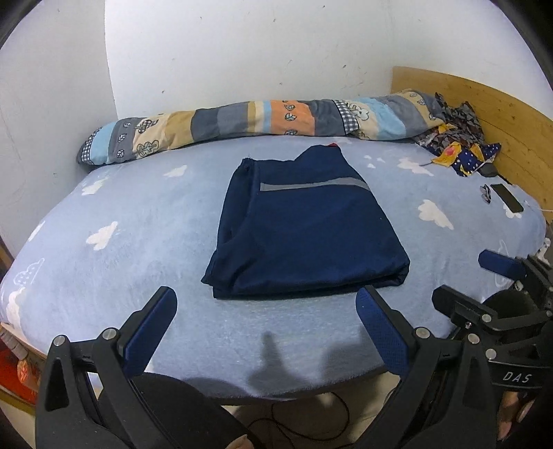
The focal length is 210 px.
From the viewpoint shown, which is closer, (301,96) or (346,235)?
(346,235)

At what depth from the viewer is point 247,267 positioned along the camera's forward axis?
0.23 m

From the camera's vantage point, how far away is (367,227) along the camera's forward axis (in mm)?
266

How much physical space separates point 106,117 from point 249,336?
4.492ft

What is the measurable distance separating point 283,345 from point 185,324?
116 millimetres

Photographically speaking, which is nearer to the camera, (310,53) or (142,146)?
(142,146)

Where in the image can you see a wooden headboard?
(484,104)

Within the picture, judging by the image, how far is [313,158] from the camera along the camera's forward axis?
1.306 feet

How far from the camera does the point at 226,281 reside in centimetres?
21.7

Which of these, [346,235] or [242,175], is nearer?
[346,235]

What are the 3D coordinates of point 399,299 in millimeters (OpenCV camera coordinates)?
(175, 96, 227)

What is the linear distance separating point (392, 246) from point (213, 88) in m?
1.23

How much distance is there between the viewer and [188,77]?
952 mm

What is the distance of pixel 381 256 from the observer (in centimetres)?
22.7

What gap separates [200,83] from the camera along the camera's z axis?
99.0 cm

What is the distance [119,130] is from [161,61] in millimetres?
570

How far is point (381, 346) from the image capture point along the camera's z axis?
0.07 m

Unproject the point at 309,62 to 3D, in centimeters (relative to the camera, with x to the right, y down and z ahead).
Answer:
(25.9, -97.6, 97.0)

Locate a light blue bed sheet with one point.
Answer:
[138,221]
